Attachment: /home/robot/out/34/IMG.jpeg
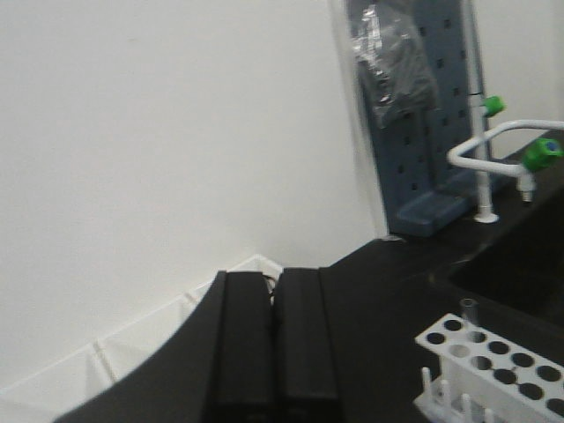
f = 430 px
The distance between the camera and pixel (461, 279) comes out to 83 centimeters.
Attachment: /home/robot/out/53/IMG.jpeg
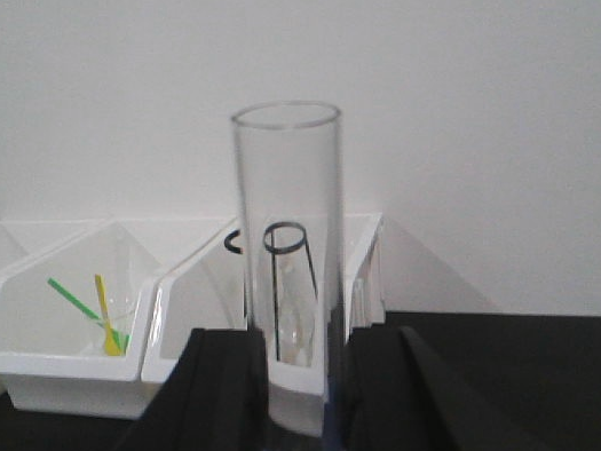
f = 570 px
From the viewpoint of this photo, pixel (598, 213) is 53 centimeters away.
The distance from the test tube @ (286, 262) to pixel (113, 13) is 56 centimeters.
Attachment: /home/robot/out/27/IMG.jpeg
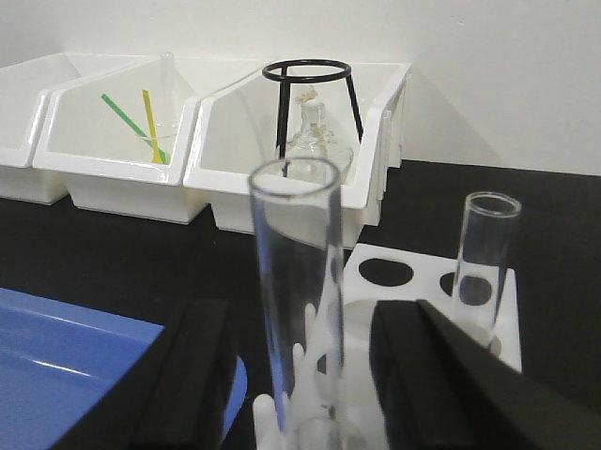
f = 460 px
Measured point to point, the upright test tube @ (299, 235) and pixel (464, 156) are 48 centimeters apart.
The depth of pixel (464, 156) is 54 centimeters.
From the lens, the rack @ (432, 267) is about 20 centimeters away.
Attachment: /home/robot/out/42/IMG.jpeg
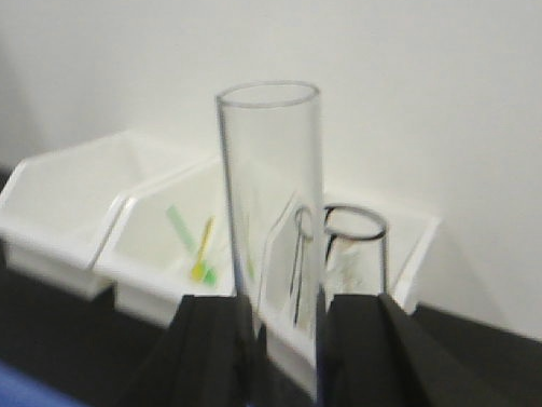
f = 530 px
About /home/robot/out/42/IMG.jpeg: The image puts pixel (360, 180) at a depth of 67 centimeters.
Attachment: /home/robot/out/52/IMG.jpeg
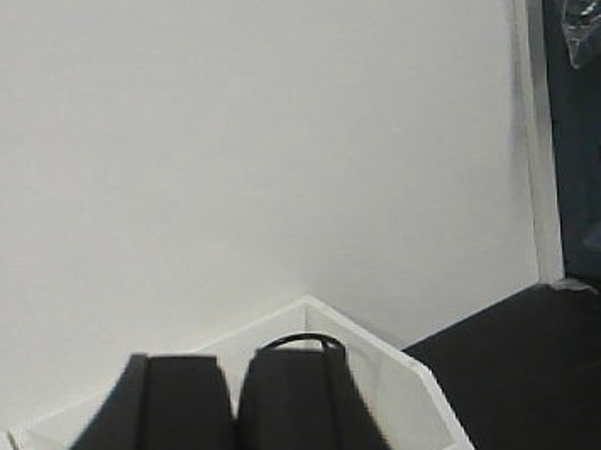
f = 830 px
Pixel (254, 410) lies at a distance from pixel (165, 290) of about 67 centimeters.
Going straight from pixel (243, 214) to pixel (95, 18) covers 23 centimeters.
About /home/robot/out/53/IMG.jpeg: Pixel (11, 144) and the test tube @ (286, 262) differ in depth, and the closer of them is the test tube @ (286, 262).
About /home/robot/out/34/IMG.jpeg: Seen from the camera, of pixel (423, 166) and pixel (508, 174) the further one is pixel (423, 166).
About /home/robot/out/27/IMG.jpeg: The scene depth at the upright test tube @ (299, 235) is 10 centimeters.
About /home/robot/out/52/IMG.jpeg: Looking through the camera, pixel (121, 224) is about 72 centimeters away.
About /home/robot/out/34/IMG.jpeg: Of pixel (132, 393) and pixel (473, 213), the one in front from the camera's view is pixel (132, 393).
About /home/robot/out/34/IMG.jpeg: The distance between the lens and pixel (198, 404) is 7 centimeters.
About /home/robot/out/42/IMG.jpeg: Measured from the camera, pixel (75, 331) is 54 centimeters away.
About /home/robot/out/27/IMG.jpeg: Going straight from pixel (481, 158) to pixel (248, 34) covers 31 centimeters.
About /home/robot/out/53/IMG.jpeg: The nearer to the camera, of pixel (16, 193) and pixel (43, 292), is pixel (43, 292).
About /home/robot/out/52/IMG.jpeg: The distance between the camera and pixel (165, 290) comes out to 76 centimeters.
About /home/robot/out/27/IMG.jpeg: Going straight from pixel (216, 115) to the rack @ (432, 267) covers 26 centimeters.
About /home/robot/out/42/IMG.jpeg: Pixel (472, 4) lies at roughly 56 centimeters from the camera.
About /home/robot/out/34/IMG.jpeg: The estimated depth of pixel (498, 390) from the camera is 46 centimeters.
